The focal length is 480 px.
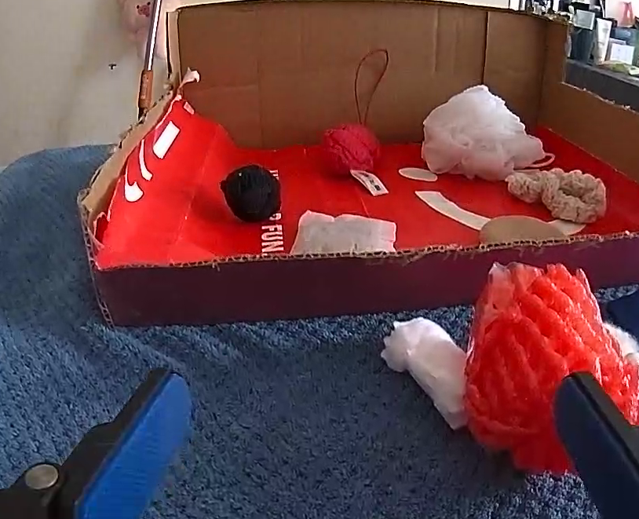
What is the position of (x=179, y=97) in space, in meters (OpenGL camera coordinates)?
(-0.115, 0.128, -0.365)

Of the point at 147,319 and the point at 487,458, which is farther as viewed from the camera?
the point at 147,319

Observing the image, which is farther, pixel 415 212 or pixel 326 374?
pixel 415 212

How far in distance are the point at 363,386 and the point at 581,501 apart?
95 mm

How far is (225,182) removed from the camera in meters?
0.290

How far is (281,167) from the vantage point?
1.308 ft

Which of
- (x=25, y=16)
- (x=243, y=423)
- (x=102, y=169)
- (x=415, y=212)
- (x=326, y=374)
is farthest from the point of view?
(x=25, y=16)

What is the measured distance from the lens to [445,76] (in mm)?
420

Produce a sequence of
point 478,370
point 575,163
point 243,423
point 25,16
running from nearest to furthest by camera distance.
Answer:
1. point 478,370
2. point 243,423
3. point 575,163
4. point 25,16

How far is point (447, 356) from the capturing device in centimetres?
18.1

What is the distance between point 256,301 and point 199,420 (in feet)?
0.198

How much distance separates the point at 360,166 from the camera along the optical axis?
0.364 metres

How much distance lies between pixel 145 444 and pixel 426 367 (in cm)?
11.7

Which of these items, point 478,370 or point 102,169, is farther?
point 102,169

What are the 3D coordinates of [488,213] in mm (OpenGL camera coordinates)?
(115, 31, -316)

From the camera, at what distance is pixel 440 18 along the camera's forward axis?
39.2 centimetres

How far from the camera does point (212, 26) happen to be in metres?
0.379

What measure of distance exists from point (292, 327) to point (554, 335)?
119mm

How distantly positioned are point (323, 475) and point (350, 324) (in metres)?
0.083

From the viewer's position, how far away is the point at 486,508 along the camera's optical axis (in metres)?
0.135

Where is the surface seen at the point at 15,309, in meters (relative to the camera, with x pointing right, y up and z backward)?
(-0.163, -0.028, -0.221)

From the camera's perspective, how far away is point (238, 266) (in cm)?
19.4

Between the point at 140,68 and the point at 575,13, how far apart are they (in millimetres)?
1337
